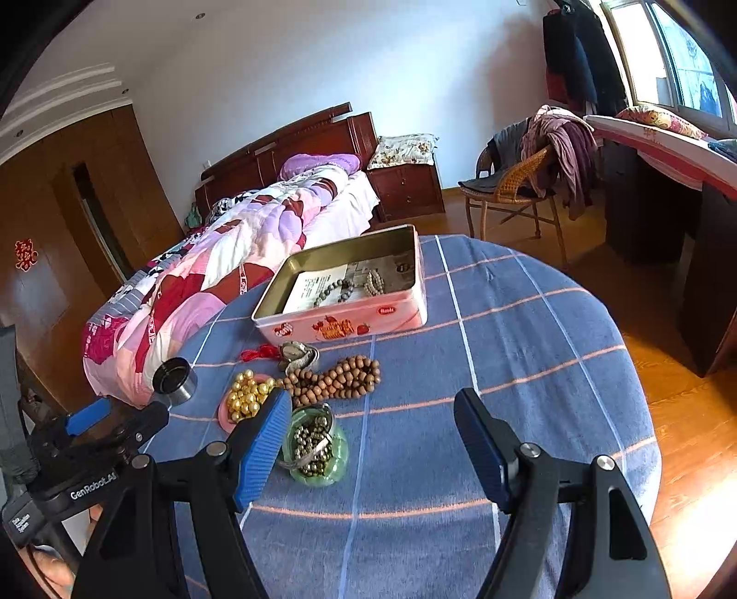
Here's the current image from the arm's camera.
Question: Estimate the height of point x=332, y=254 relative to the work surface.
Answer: 45mm.

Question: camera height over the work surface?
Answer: 187mm.

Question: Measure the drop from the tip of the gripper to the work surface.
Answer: 87mm.

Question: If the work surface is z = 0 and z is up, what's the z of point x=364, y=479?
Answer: 0mm.

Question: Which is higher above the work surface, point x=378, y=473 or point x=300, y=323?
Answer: Point x=300, y=323.

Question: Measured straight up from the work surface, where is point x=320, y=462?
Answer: 16mm.

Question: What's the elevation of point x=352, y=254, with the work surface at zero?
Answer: 36mm.

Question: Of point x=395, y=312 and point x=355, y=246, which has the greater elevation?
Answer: Point x=355, y=246.

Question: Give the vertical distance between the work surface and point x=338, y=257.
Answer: 38mm.

